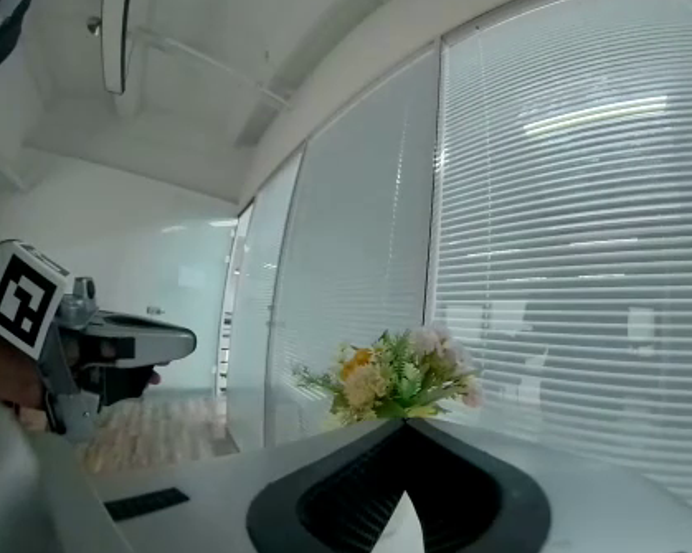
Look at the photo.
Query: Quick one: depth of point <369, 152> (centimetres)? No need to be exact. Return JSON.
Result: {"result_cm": 99}
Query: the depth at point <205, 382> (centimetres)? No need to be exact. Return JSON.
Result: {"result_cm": 246}
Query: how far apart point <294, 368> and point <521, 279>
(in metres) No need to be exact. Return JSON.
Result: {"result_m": 1.02}
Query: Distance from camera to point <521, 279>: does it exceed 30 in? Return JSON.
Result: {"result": false}
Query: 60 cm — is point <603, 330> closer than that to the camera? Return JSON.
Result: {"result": true}
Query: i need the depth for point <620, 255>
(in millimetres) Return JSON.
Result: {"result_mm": 277}
